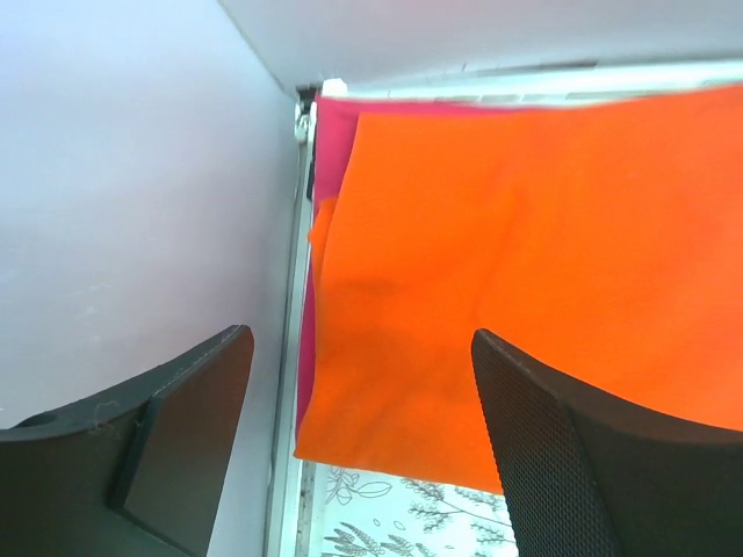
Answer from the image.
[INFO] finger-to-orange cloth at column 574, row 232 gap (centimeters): 13.3
